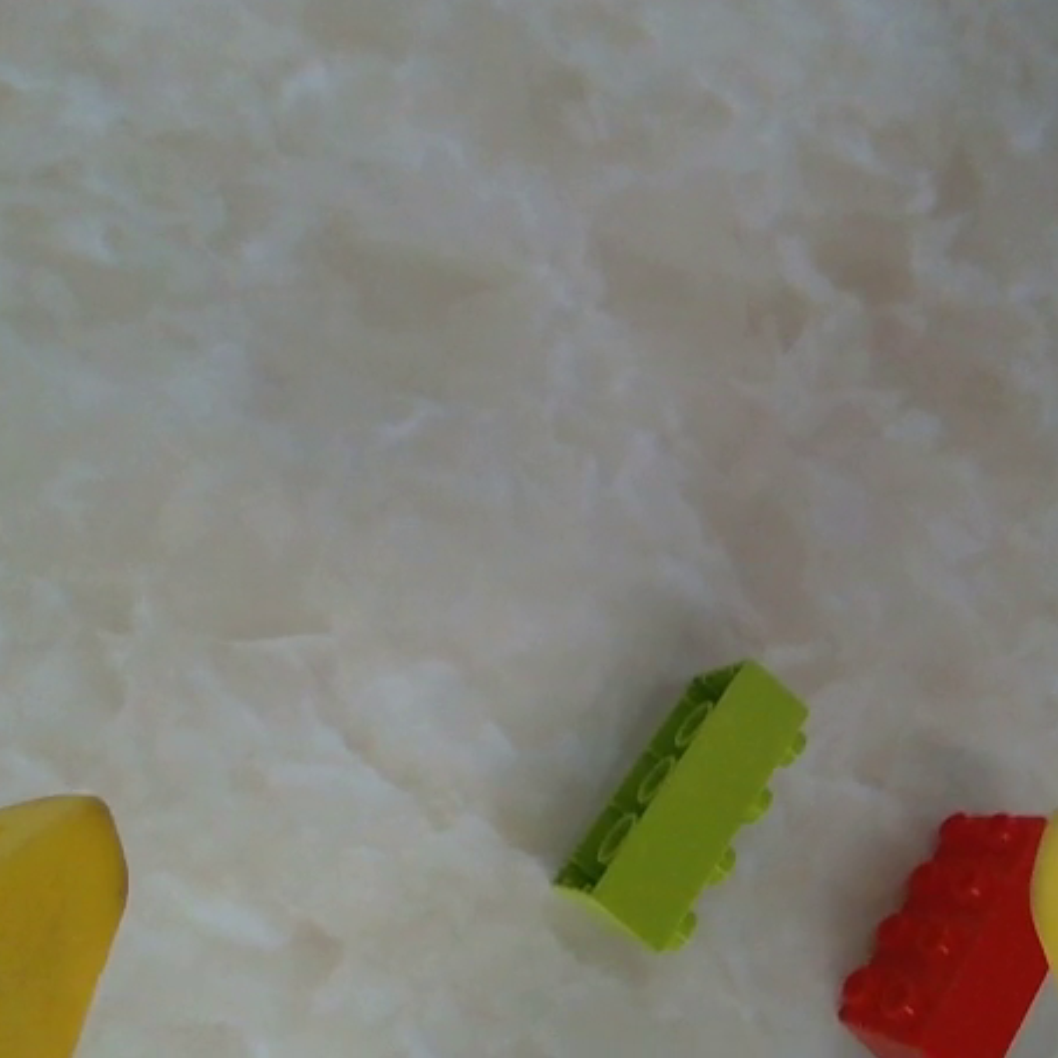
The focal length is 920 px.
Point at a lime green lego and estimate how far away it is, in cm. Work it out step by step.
Pixel: (657, 846)
Edge pixels: (614, 919), (774, 680)
Size in pixels = √((774 − 614)² + (919 − 680)²) = 288 px
Real size ≈ 6.2 cm
Distance from the camera = focal length × real size / size in pixels = 920 × 6.2 / 288 = 19.8 cm
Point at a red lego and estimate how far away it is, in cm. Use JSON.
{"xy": [947, 986], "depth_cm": 20.0}
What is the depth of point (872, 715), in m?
0.25
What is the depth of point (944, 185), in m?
0.32
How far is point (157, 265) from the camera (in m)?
0.23
